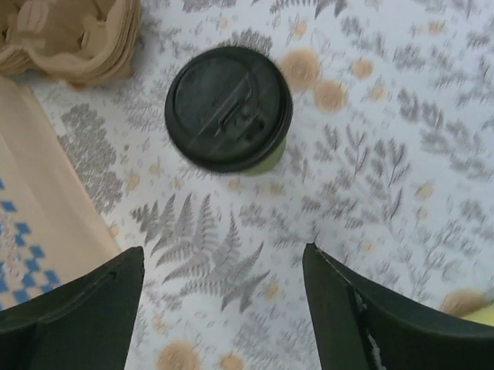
end effector advance needed to reach the brown cardboard carrier at 73,34 = 298 mm
the brown cardboard carrier at 73,34 lateral position vs fingertips = Left by 162 mm
